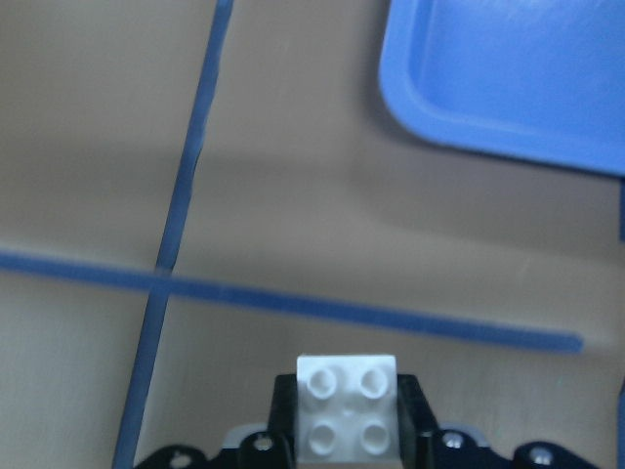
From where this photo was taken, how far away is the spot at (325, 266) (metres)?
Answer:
0.242 m
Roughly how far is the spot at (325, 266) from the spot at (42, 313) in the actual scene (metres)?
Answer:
0.151 m
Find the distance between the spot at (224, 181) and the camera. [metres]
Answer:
0.253 m
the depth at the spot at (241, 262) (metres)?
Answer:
0.243 m
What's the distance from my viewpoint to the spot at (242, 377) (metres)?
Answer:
0.230 m
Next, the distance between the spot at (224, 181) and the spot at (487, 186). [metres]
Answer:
0.146 m
